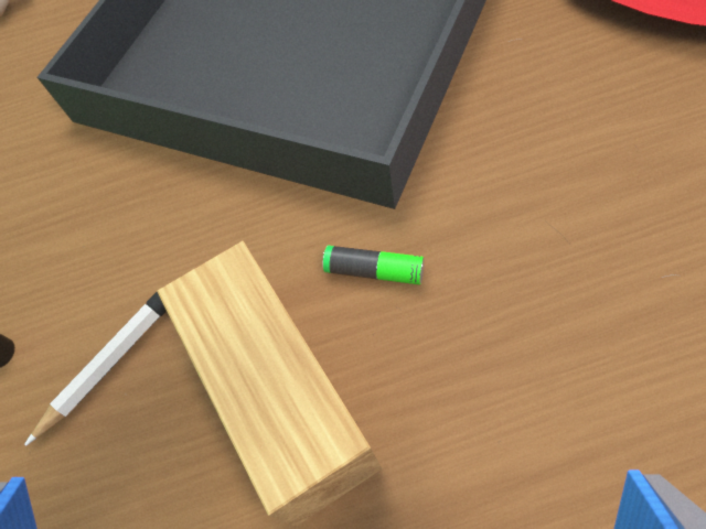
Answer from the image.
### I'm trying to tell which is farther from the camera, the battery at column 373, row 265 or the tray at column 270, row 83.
In terms of distance to the camera, between the battery at column 373, row 265 and the tray at column 270, row 83 the larger belongs to the tray.

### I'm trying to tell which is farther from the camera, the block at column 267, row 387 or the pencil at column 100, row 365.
In terms of distance to the camera, between the block at column 267, row 387 and the pencil at column 100, row 365 the larger belongs to the pencil.

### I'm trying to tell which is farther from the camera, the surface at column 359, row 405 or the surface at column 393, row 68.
In terms of distance to the camera, between the surface at column 359, row 405 and the surface at column 393, row 68 the larger belongs to the surface at column 393, row 68.

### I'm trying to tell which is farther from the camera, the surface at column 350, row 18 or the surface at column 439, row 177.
In terms of distance to the camera, between the surface at column 350, row 18 and the surface at column 439, row 177 the larger belongs to the surface at column 350, row 18.

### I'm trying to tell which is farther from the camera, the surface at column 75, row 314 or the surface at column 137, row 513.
In terms of distance to the camera, between the surface at column 75, row 314 and the surface at column 137, row 513 the larger belongs to the surface at column 75, row 314.

